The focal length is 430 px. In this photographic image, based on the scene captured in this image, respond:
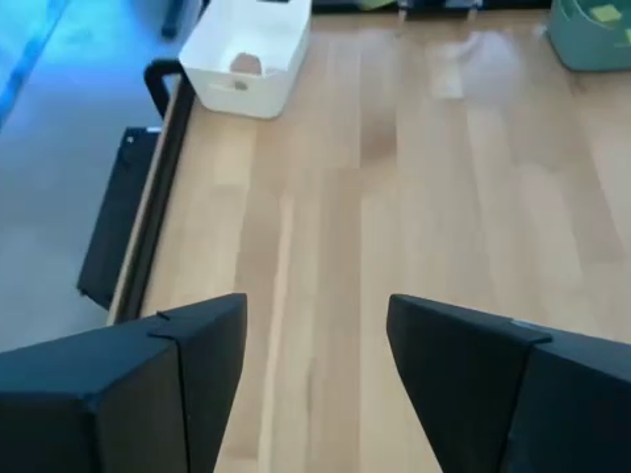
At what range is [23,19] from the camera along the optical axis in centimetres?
235.7

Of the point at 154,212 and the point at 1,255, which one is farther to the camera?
the point at 1,255

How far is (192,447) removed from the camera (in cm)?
7.0

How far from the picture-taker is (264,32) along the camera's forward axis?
2.164 feet

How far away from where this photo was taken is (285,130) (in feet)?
1.98

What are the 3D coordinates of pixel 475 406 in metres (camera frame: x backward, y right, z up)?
(-0.079, 0.029, -0.031)

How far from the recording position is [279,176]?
564 mm

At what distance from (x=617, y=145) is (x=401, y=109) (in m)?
0.27

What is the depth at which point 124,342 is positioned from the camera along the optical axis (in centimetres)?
6.0

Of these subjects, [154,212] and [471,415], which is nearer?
[471,415]

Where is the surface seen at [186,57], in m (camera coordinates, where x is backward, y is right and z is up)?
(-0.567, -0.177, 0.244)

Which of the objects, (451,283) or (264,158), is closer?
(451,283)

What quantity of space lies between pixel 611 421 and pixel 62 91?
2439 mm

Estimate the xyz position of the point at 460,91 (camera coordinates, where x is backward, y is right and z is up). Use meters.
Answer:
(-0.621, 0.204, 0.206)

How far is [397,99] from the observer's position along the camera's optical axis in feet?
2.03

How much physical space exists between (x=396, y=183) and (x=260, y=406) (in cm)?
31.1

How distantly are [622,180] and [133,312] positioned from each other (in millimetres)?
595

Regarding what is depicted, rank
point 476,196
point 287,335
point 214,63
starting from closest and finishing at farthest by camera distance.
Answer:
point 287,335, point 476,196, point 214,63

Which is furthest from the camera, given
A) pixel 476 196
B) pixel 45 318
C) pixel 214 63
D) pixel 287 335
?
pixel 45 318

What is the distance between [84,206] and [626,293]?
1.68 metres

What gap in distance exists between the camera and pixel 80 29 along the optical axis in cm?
225.3

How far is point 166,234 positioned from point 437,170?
35.5cm

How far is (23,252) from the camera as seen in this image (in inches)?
58.87
